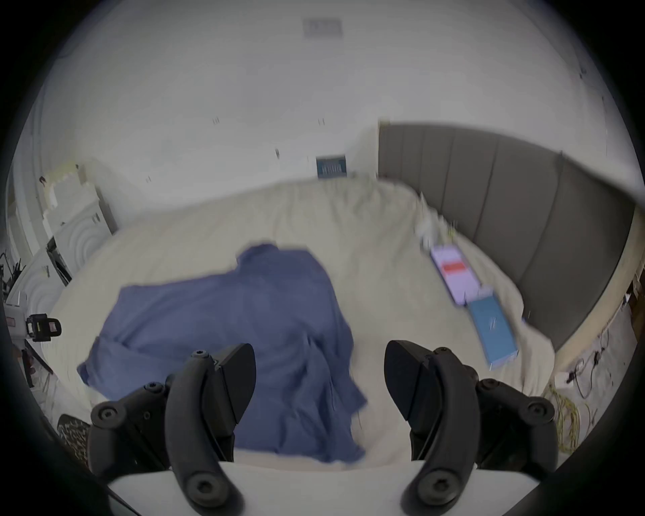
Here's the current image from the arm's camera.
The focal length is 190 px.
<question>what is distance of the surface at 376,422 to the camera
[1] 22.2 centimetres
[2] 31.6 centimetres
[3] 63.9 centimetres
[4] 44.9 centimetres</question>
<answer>[1]</answer>
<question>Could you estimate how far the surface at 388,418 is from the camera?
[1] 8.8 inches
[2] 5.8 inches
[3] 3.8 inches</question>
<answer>[1]</answer>
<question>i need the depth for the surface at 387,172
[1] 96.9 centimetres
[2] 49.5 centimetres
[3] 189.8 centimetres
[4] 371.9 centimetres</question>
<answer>[1]</answer>
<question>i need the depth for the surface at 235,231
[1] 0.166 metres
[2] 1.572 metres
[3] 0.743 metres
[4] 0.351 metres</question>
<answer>[3]</answer>
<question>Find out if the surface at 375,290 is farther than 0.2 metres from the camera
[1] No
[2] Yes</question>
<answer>[2]</answer>
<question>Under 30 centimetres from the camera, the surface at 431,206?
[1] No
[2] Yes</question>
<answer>[1]</answer>
